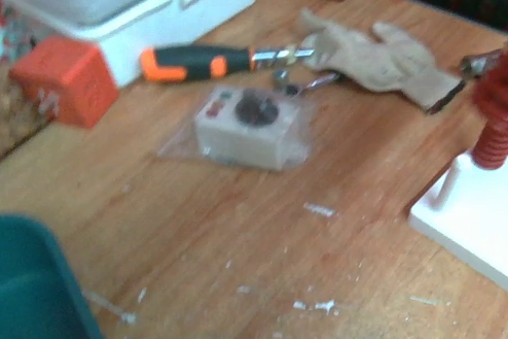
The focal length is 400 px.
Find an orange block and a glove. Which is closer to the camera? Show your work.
Orange block: pixel (64, 74), depth ~ 35.6 cm
Glove: pixel (395, 64), depth ~ 44.9 cm
Compare the depths: 35.6 < 44.9
Closer: orange block
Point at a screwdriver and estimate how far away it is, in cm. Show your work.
Location: (183, 63)
Edge pixels: (142, 66), (313, 52)
Size in pixels = sqrt((313 - 142)**2 + (66 - 52)**2) = 172 px
True size ~ 18.8 cm
Depth = focal length * true size / size in pixels = 400 * 18.8 / 172 = 43.7 cm
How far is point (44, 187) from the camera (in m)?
0.359
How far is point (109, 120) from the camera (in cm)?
41.0
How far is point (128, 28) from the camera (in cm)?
39.9
